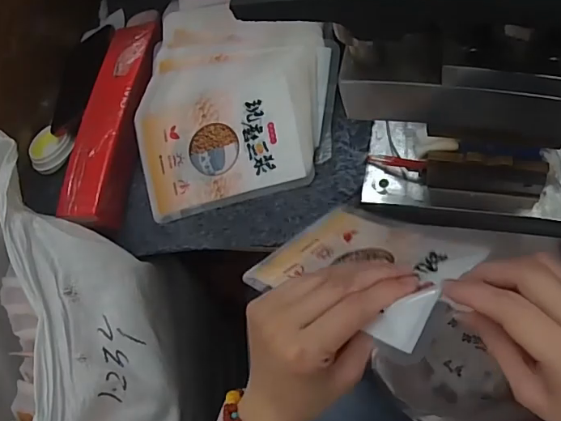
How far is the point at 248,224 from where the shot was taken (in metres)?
0.47

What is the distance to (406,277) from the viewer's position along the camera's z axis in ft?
0.93

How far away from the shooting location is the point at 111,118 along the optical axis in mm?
496

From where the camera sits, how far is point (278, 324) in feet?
0.91

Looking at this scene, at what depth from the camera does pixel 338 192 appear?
1.485ft

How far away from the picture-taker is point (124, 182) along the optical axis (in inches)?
19.51

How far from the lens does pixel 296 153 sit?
458mm

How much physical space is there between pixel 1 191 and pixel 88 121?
0.13 metres

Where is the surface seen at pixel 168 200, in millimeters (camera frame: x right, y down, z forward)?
(-111, -13, 487)

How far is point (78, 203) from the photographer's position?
469mm

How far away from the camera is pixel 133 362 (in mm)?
438

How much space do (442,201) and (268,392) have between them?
0.793 feet

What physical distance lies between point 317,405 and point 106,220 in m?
0.29

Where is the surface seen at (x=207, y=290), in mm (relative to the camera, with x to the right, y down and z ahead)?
(-102, 105, 680)

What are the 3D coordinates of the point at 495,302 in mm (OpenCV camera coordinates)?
(102, 43, 220)

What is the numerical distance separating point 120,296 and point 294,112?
0.23 m
